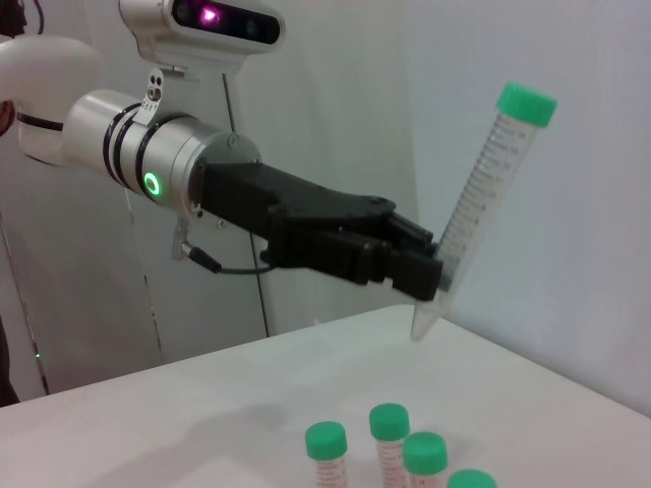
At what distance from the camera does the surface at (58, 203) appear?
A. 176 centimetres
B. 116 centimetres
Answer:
A
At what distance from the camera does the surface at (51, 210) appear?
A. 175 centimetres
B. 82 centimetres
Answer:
A
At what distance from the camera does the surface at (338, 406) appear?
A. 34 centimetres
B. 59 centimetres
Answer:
B
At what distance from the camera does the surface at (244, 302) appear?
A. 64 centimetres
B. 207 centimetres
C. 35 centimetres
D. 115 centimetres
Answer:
B
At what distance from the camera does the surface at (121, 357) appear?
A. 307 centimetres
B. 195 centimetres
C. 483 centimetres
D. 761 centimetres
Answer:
B
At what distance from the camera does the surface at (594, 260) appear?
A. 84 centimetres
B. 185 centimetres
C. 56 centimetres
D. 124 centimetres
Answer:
C
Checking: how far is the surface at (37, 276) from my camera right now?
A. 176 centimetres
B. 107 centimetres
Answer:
A
